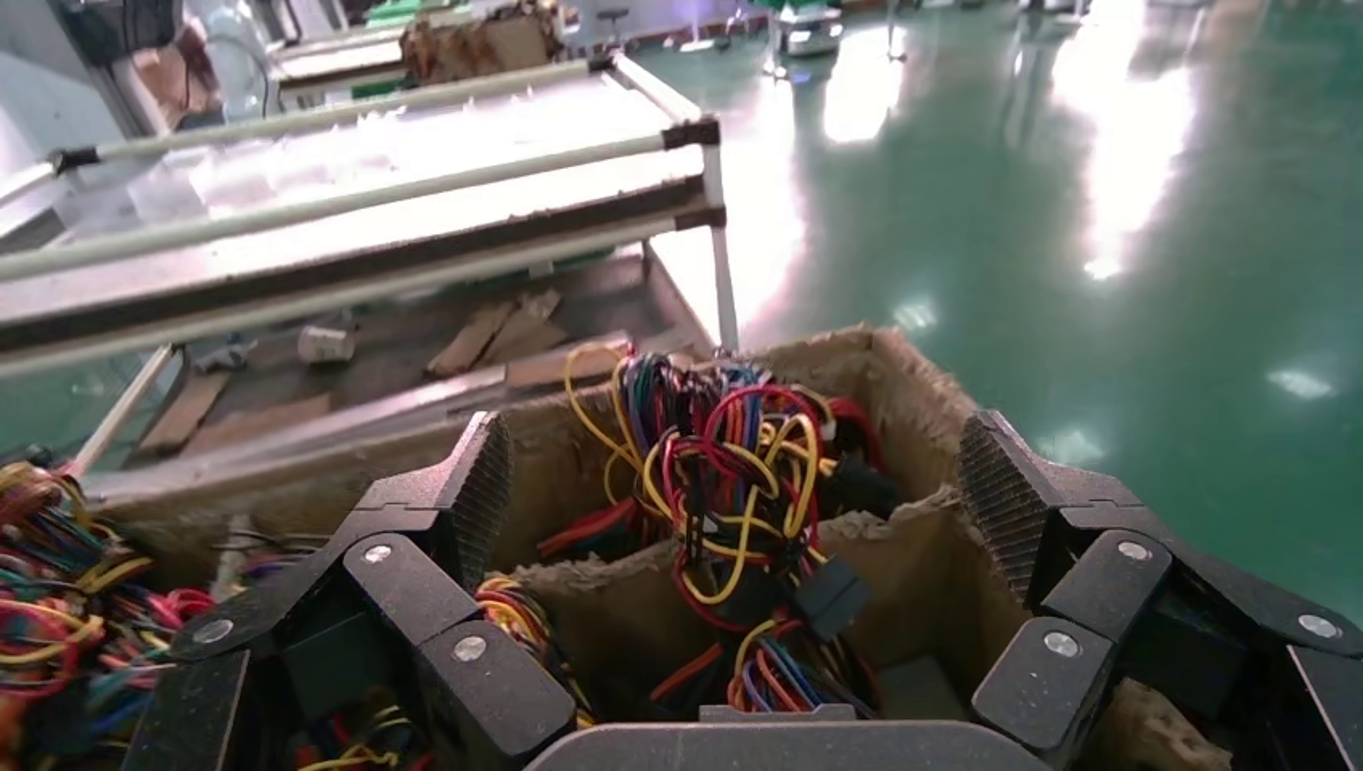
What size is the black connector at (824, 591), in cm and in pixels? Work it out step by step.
Physical size ≈ 1.8 cm
Opposite edges: (810, 575), (850, 621)
Apparent size = √((850 - 810)² + (621 - 575)²) = 61 px
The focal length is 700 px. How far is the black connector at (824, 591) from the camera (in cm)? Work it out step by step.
Depth = focal length · physical size / apparent size = 700 · 1.8 / 61 = 20.7 cm
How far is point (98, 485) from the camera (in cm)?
113.5
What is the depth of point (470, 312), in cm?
152.4
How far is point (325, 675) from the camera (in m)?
0.093
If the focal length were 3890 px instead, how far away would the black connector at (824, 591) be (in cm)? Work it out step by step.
Depth = focal length · physical size / apparent size = 3890 · 1.8 / 61 = 114.8 cm
